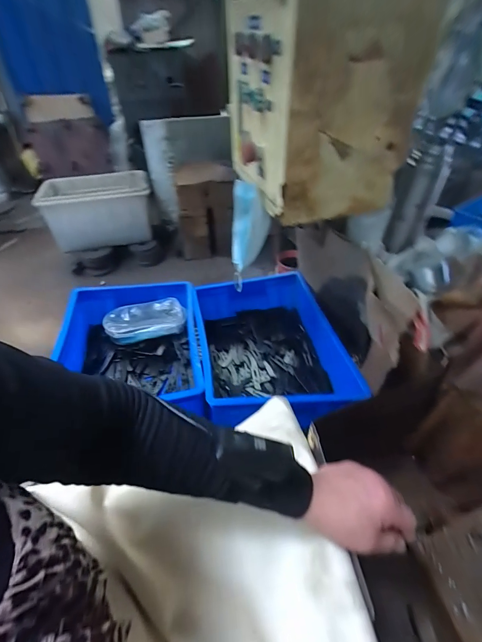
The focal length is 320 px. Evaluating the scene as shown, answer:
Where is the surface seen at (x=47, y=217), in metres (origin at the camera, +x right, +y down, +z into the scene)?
(-1.270, -0.679, 2.108)

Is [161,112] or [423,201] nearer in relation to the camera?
[423,201]

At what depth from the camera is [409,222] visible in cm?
59.9

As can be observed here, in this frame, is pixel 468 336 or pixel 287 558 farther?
pixel 468 336

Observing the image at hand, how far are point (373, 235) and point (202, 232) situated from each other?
5.576ft

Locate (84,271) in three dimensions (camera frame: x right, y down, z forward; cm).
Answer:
(-109.9, -34.8, 225.6)

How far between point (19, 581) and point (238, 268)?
0.591 m

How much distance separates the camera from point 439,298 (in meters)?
0.498

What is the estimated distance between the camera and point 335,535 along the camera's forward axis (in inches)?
12.84

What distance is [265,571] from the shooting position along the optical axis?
35.6cm

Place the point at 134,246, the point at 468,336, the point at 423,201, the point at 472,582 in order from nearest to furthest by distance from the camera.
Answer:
1. the point at 472,582
2. the point at 468,336
3. the point at 423,201
4. the point at 134,246

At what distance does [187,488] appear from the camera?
31.8 centimetres

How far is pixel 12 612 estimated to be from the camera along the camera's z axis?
14.6 centimetres

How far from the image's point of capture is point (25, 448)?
250mm

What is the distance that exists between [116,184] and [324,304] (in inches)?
68.74

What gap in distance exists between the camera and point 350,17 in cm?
36.5

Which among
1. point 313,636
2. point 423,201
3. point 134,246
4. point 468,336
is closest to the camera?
point 313,636

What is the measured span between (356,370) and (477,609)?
15.79 inches

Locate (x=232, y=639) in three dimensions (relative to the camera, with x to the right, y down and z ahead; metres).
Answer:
(-0.008, 0.310, 0.311)

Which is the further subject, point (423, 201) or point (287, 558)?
point (423, 201)

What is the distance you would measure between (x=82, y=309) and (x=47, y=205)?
1.550m

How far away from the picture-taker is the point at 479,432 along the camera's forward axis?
424 mm

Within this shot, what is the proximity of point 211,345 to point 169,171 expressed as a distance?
201.2 cm
